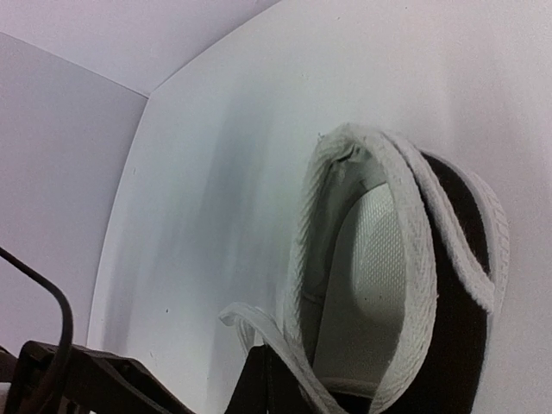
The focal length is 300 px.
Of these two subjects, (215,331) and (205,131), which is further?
(205,131)

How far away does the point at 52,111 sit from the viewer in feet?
1.54

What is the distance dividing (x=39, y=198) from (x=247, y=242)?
0.49m

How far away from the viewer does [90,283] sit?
51.5 cm

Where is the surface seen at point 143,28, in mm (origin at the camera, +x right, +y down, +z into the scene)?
(-207, -294, 397)

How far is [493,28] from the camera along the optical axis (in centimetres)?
11.9

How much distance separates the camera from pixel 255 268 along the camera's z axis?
206 millimetres

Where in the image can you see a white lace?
(260, 328)

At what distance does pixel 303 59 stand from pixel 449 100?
5.61 inches

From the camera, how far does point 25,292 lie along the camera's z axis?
0.42 metres

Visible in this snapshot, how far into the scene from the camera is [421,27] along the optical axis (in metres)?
0.16

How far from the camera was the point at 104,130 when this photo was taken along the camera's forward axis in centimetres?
54.9

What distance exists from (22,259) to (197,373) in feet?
1.50

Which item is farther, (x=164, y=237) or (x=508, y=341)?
(x=164, y=237)

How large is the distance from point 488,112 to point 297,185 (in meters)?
0.13

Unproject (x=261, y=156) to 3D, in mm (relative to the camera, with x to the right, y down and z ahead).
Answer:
(-6, -41, 237)

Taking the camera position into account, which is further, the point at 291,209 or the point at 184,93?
the point at 184,93

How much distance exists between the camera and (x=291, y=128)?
221 millimetres
